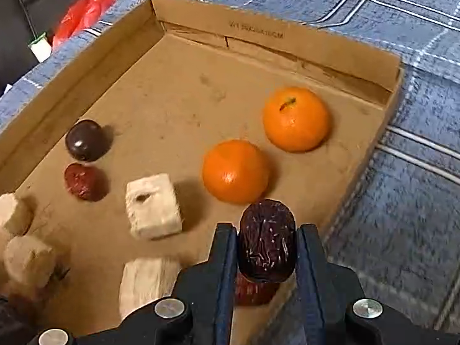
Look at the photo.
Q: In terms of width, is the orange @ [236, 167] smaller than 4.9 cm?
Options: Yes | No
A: Yes
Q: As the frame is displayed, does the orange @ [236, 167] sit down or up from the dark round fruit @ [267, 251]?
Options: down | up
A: up
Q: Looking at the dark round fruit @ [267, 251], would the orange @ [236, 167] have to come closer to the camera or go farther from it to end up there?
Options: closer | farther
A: closer
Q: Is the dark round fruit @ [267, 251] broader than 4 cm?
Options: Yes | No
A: No
